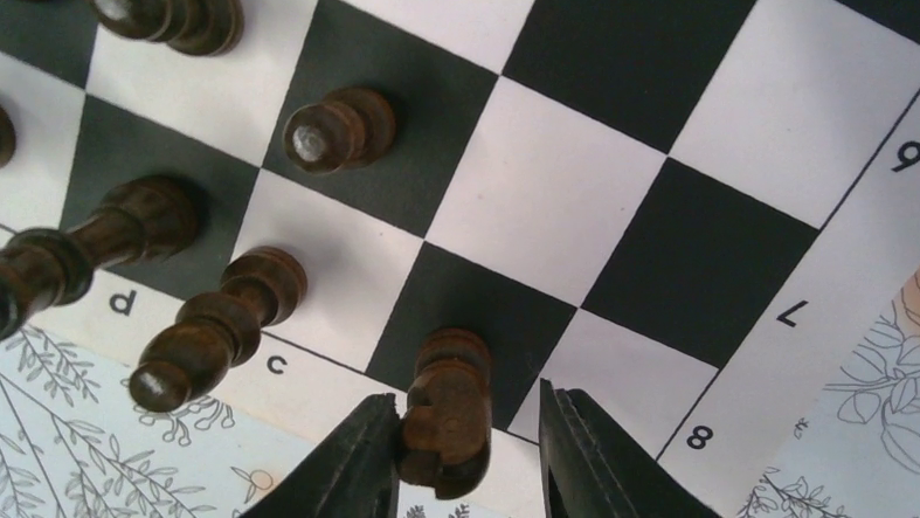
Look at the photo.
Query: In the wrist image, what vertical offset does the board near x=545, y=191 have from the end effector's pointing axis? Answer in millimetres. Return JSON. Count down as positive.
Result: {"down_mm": -37}
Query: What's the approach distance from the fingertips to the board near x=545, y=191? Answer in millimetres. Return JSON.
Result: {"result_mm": 27}
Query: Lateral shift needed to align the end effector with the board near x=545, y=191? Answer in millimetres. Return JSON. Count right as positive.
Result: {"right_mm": 13}
